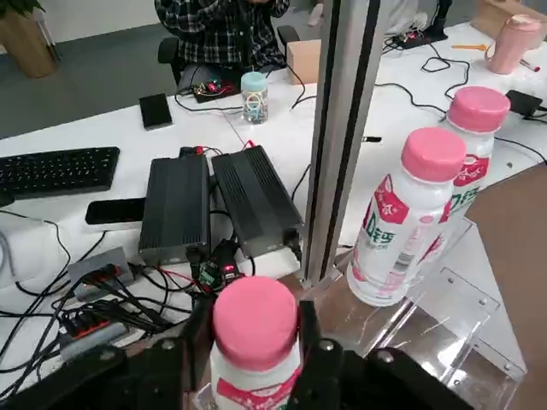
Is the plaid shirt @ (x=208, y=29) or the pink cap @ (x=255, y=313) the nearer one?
the pink cap

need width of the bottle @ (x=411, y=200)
approx. 5.7 centimetres

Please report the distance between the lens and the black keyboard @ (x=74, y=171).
approx. 77.5 centimetres

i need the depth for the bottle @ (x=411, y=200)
approx. 23.9 centimetres

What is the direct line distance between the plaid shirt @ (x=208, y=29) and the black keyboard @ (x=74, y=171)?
approx. 106.3 centimetres

